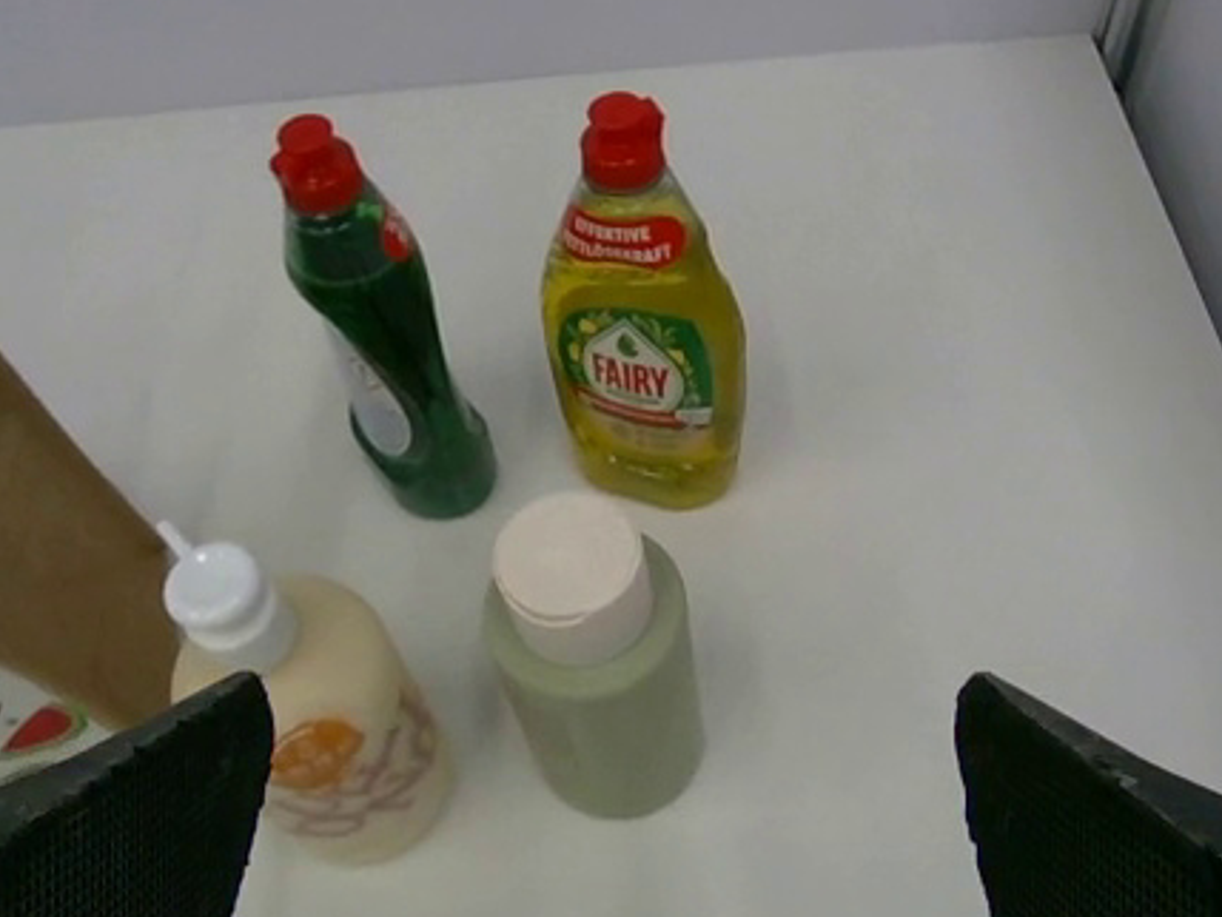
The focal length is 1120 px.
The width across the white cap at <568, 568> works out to 4.4 centimetres.
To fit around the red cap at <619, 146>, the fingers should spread 2.7 centimetres.
